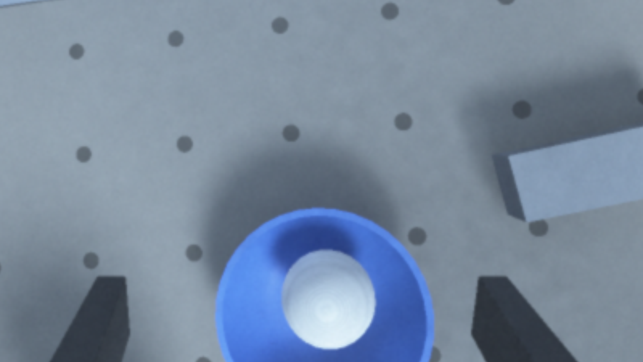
Compared with the jaws, is the block @ 606,168 on the left or the right? Reply in plain English.
The block @ 606,168 is positioned to the gripper's right.
In your own frame, how far and which ways do you need to move to touch point 508,34, in inches? Reply in plain English.
Measured from the fingertips in the gripper frame, point 508,34 lies 4.3 in right, 1.1 in up and 6.4 in forward.
Sideways adjustment for the ball @ 328,300, in inches? Reply in plain English.
The sideways correction needed to align the end effector with the ball @ 328,300 is 0.8 in right.
